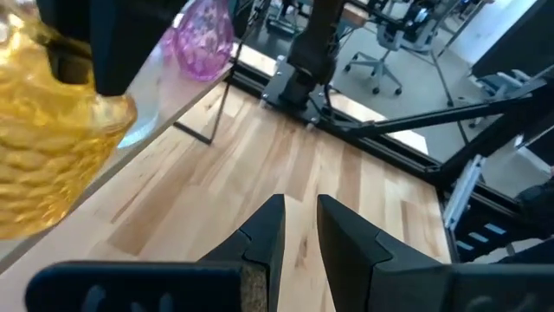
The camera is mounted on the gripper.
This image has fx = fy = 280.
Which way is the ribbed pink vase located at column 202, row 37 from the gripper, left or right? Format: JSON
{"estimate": "left"}
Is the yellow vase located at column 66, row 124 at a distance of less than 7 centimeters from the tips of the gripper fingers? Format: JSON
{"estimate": false}
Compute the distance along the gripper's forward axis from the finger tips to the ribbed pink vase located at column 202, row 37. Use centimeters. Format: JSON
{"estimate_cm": 19.9}
